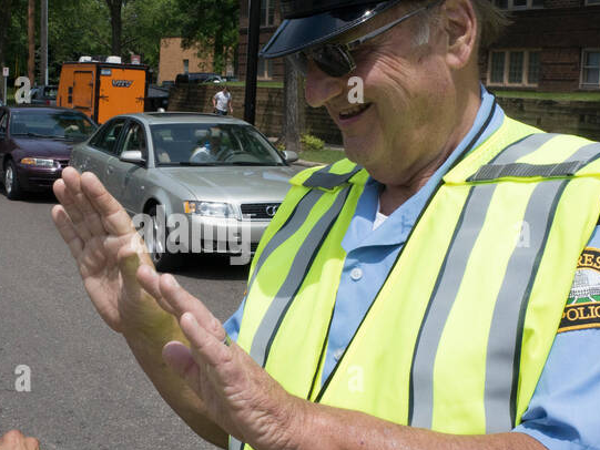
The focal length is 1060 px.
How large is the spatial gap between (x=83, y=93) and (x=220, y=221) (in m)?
20.7

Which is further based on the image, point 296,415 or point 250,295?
point 250,295

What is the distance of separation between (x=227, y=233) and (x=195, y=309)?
9.51 meters

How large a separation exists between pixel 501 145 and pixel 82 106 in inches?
1160

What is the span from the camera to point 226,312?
9072mm

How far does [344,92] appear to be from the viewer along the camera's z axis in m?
1.94

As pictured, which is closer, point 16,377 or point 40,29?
point 16,377

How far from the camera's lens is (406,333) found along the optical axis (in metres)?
1.60

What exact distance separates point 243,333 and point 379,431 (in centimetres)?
57

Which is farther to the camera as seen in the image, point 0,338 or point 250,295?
point 0,338

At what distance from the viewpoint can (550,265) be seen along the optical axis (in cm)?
155

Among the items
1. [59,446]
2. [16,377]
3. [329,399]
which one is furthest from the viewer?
[16,377]

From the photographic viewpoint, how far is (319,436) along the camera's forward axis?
4.61 ft

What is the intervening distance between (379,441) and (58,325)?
7249mm

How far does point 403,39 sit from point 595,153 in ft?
1.33

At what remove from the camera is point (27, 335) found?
7979mm

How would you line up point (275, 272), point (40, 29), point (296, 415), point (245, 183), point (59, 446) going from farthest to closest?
point (40, 29), point (245, 183), point (59, 446), point (275, 272), point (296, 415)

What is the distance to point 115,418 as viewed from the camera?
601cm

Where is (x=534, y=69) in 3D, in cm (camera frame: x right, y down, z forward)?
(716, -478, 3423)

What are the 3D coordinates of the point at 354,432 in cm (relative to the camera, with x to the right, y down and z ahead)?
(7, 28, 142)

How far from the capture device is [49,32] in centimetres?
6724

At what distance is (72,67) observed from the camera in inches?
1239

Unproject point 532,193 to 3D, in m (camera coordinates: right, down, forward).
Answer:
(0.35, -0.05, 1.65)
